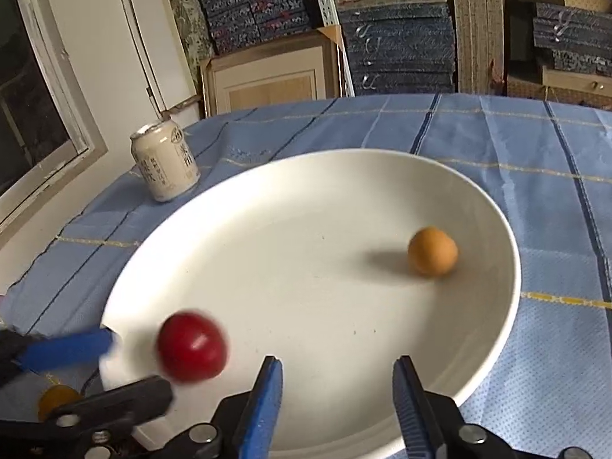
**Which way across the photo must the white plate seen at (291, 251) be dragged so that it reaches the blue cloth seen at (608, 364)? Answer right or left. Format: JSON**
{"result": "right"}

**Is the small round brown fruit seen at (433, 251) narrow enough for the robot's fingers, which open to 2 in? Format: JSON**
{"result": true}

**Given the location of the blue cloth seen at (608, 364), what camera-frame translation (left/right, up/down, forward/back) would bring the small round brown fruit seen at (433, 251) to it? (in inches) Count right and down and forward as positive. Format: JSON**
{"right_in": 3.6, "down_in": 2.4, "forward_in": -1.9}

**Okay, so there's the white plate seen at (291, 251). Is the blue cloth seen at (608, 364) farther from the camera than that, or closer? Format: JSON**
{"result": "closer"}

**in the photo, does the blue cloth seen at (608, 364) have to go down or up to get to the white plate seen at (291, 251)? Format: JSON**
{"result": "up"}

